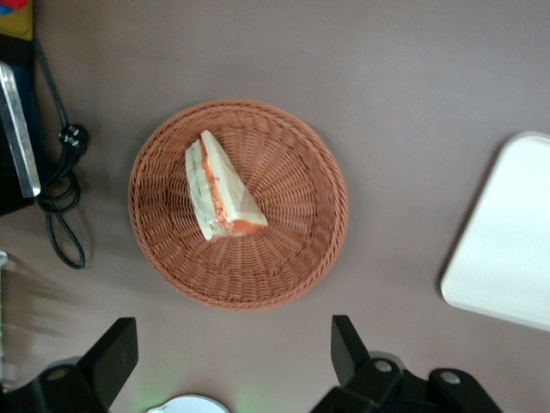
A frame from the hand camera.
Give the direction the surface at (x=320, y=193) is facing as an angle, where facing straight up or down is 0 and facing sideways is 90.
63 degrees
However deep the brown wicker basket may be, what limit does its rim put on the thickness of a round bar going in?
27.4 centimetres
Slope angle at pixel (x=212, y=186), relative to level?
50 degrees
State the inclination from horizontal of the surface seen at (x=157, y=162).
56 degrees
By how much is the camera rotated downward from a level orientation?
72 degrees
